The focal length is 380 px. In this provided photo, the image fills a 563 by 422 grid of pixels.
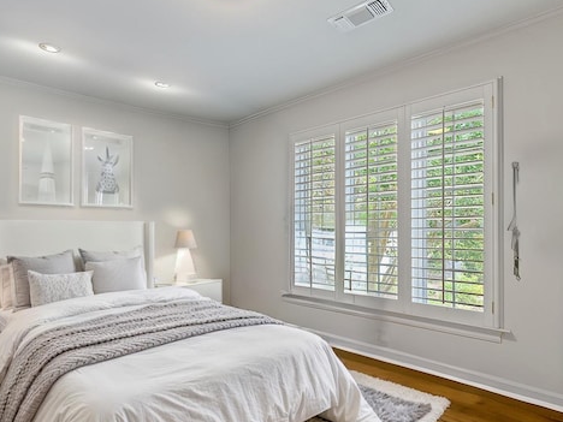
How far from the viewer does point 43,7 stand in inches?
92.7

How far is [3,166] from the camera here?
132 inches

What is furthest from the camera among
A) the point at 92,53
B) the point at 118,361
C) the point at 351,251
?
the point at 351,251

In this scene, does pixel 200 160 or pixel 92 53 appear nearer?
pixel 92 53

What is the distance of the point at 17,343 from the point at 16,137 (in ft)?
7.08

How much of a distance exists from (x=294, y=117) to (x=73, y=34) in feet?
7.48

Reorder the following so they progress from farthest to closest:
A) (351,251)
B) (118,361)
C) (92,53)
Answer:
(351,251), (92,53), (118,361)

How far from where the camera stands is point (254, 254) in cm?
467

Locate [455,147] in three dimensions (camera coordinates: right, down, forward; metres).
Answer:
(1.31, -0.48, 3.00)

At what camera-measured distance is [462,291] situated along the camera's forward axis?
2902 millimetres

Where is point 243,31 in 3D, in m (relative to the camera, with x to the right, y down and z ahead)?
(-0.28, -1.27, 2.75)

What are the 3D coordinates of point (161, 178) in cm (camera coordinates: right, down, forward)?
(-142, -38, 442)

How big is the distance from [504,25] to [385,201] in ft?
4.90

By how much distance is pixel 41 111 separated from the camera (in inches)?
141

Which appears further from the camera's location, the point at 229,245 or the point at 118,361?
the point at 229,245

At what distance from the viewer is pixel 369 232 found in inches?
138

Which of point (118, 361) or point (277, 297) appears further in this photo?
point (277, 297)

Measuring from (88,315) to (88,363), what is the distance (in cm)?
91

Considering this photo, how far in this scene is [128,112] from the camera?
418 centimetres

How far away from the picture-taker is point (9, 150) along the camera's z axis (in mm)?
3377

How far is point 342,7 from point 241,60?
3.30ft

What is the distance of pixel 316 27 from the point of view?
273cm

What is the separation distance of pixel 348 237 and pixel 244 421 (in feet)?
7.39
